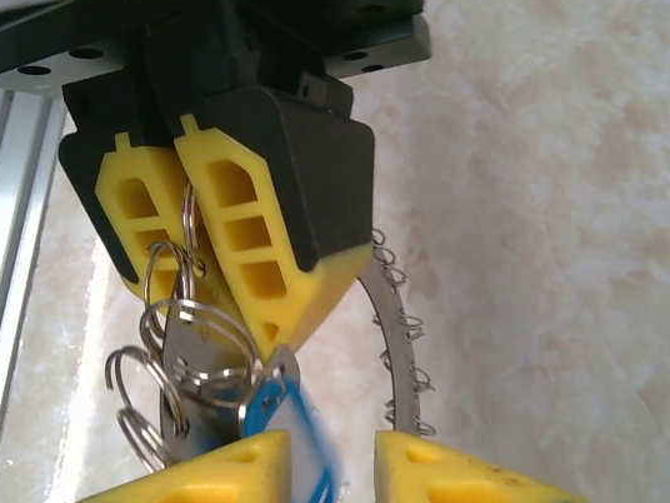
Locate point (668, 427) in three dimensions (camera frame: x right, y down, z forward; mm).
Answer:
(245, 129, 355)

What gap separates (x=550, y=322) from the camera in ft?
1.23

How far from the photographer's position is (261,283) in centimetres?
11.4

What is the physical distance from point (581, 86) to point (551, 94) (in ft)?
0.11

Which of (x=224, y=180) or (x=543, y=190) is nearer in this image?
(x=224, y=180)

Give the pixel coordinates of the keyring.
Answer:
[391,327]

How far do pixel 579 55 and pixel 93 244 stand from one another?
0.47 m

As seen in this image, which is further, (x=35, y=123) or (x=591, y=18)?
(x=591, y=18)

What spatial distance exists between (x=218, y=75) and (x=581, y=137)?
1.423ft

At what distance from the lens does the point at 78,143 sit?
110 mm

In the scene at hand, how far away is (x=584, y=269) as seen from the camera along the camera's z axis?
0.39 meters

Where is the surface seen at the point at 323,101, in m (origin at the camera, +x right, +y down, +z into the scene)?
(-0.003, -0.037, 0.123)

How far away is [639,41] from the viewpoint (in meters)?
0.50

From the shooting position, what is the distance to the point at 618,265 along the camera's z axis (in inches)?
15.75

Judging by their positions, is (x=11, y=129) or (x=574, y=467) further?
(x=11, y=129)

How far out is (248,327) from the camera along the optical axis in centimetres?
12.0

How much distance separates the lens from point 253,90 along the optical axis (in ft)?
0.30

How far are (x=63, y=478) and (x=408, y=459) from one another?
0.984 feet
